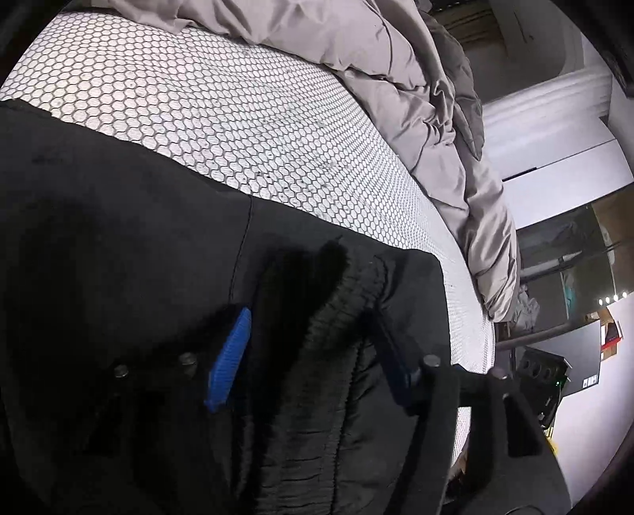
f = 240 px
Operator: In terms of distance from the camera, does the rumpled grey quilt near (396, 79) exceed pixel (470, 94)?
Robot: no
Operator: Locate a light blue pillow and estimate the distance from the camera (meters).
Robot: light blue pillow not found
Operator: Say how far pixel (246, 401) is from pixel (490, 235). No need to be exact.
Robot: 0.69 m
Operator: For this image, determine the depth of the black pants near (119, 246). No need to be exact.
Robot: 0.09 m
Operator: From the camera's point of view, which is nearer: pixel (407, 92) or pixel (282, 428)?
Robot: pixel (282, 428)
